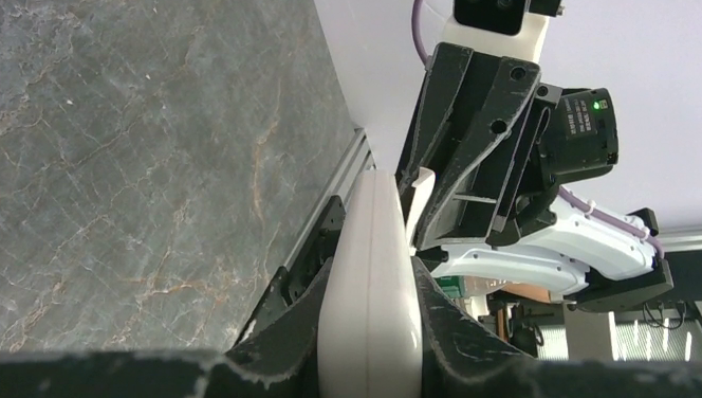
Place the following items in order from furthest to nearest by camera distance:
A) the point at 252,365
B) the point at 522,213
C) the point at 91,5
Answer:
1. the point at 522,213
2. the point at 91,5
3. the point at 252,365

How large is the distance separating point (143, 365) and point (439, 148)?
204mm

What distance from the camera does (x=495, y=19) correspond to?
0.255 meters

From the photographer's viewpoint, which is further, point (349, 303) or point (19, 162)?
point (19, 162)

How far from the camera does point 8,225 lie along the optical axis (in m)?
0.240

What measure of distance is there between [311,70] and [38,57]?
391mm

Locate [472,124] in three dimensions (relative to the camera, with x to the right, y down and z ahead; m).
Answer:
(0.062, -0.038, 0.231)

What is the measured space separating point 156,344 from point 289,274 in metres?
0.190

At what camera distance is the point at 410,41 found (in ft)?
2.300

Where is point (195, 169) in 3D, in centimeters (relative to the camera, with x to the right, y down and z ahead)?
(-12.5, -2.3, 37.9)

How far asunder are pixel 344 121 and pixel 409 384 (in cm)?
66.8

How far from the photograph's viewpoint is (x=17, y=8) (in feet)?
0.858

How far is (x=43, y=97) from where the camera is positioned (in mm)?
268

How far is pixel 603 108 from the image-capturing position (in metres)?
0.298

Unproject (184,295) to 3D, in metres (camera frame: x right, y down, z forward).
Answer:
(-0.123, 0.072, 0.347)

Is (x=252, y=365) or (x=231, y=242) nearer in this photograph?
(x=252, y=365)

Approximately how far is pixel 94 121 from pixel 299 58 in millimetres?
342

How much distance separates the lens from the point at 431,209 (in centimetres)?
20.8

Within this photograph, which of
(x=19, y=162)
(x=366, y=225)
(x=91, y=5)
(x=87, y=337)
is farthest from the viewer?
(x=91, y=5)

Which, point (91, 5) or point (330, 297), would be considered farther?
point (91, 5)

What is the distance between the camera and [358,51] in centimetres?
72.4

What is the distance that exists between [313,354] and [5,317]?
0.223m

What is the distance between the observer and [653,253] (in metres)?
0.472
